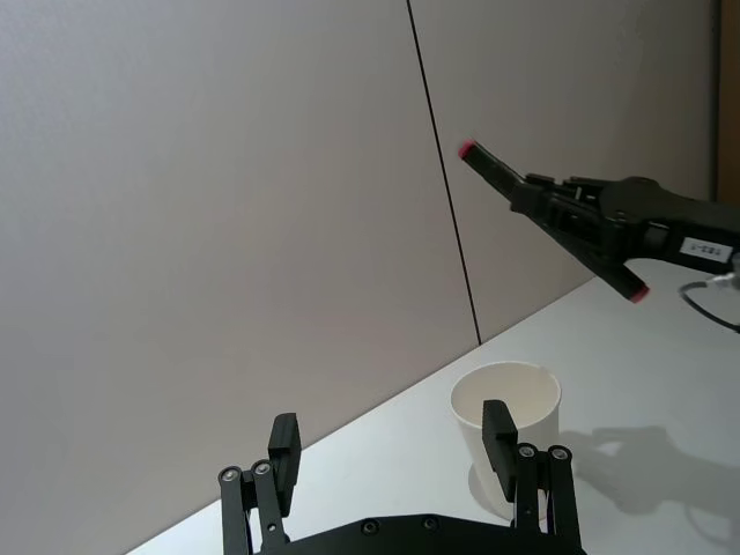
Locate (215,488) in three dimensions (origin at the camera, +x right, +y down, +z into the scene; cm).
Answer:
(-16.4, 22.9, 47.6)

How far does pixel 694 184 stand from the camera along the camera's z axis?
80.0 cm

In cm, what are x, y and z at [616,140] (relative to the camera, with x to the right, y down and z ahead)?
(36.8, -19.6, 67.9)

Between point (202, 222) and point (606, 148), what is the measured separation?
0.580 metres

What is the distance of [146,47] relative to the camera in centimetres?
37.5

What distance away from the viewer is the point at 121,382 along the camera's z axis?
1.355 ft

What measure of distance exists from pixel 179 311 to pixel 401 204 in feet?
0.861

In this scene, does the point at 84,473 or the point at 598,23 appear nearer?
the point at 84,473

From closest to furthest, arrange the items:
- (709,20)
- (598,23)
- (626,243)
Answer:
(626,243), (598,23), (709,20)

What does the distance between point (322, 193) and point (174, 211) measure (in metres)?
0.145

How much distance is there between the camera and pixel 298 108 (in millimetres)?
447

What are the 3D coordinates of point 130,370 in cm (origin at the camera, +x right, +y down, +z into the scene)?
(-22.1, 9.2, 41.5)

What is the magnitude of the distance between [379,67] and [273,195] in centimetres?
17.8

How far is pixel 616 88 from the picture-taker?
2.149ft

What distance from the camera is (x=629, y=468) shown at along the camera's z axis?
390 mm

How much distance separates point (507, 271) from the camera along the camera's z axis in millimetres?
625

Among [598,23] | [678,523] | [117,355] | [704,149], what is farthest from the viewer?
[704,149]

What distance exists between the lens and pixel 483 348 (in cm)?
61.3

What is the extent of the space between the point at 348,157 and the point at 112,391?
319 mm

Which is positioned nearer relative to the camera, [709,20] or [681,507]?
[681,507]

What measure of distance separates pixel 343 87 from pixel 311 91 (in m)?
0.036

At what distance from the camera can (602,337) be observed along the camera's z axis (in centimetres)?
57.3

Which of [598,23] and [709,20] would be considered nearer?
[598,23]
